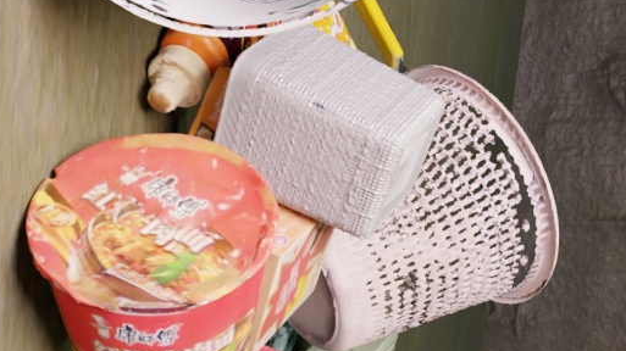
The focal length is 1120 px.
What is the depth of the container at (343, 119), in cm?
70.4
